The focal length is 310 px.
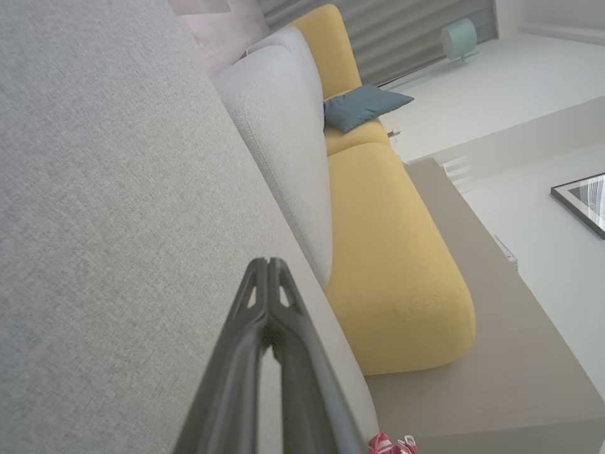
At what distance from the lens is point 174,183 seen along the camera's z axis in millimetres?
232

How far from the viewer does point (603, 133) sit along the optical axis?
1.853m

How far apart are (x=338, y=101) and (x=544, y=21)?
2512 mm

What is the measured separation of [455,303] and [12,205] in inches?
34.64

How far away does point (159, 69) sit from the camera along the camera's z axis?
267 millimetres

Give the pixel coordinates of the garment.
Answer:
[389,448]

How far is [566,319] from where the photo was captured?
1166 millimetres

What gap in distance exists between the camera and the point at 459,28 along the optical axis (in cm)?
306.7

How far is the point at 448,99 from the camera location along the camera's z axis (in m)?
2.555

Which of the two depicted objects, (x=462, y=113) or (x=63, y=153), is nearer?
(x=63, y=153)

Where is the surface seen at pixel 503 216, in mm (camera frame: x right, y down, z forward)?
(1041, -52, 1708)

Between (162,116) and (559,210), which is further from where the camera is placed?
(559,210)

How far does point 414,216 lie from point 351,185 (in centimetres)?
36.6

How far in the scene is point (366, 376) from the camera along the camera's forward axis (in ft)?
3.261

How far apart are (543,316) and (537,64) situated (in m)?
2.346

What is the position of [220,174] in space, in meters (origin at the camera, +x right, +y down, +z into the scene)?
(-0.083, -0.053, 0.310)

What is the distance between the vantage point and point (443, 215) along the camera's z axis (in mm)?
1492

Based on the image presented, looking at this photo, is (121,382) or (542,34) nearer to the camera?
(121,382)
